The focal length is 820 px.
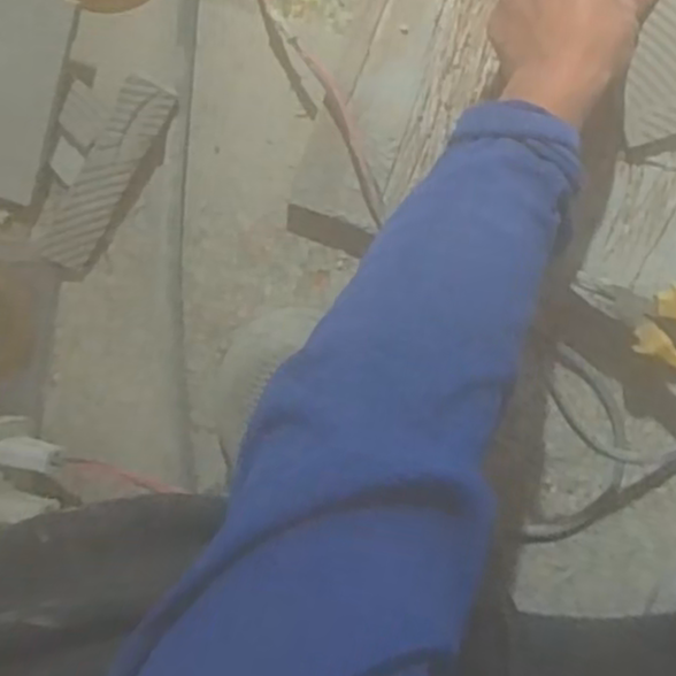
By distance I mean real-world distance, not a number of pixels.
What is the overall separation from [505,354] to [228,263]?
30.3 centimetres

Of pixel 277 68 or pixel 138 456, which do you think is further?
pixel 138 456

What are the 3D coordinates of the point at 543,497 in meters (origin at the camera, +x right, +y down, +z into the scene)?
(0.150, 0.111, 0.615)

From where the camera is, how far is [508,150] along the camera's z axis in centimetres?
36.1

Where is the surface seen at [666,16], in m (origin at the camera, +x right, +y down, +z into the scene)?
(0.205, -0.200, 0.475)

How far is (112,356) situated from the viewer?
2.030 ft

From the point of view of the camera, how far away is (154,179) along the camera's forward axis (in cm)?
56.9

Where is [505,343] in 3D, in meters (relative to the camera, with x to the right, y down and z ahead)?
(0.067, 0.001, 0.327)

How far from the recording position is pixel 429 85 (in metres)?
0.52

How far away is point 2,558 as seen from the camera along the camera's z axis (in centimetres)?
30.8

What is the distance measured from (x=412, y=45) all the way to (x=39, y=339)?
1.112 ft

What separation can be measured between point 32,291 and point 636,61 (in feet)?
1.46

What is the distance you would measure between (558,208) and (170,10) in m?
0.32

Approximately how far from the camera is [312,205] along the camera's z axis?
0.55m

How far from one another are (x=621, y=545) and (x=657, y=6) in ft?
1.25

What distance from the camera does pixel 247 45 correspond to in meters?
0.54

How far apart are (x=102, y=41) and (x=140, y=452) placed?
0.995ft

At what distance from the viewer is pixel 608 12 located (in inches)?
16.10

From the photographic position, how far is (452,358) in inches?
12.16
